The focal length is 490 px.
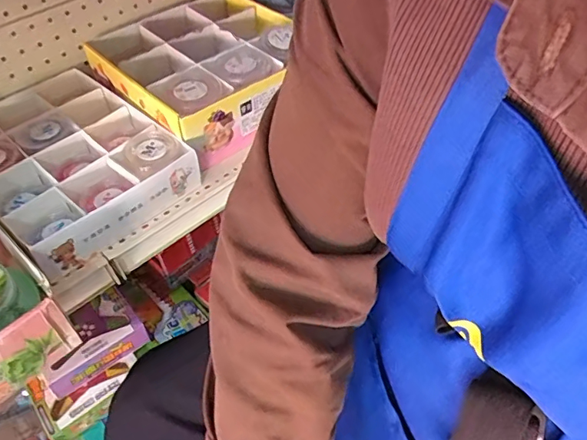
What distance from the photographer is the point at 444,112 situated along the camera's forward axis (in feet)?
0.63

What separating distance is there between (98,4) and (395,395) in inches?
25.31

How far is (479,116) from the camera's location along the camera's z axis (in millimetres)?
184

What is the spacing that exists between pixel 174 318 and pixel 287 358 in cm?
53.4

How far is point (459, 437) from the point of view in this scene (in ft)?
0.85

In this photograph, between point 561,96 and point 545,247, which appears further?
point 545,247

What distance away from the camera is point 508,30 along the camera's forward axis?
14.0cm

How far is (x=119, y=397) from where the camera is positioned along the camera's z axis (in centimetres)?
54.8

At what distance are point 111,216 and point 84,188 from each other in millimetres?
72

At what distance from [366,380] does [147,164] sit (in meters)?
0.34

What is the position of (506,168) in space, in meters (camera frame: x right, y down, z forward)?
(0.077, -0.019, 0.179)

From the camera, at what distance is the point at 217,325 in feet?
1.02

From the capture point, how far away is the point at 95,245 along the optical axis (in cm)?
52.9

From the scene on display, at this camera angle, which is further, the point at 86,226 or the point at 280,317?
the point at 86,226

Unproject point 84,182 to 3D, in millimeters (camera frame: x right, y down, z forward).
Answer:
(-239, -43, 560)

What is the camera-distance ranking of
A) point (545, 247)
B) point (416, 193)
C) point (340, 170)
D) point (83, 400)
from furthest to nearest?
point (83, 400) → point (340, 170) → point (416, 193) → point (545, 247)

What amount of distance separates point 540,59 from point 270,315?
19.3 cm

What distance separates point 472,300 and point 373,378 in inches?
6.45

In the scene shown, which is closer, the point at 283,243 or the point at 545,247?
the point at 545,247

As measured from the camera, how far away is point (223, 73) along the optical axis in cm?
61.0

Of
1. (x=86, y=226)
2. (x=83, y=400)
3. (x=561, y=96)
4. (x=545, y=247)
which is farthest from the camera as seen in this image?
(x=83, y=400)

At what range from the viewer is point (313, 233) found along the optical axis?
27.1cm

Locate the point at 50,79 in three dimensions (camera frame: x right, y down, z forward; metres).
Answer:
(-0.355, -0.205, 0.714)
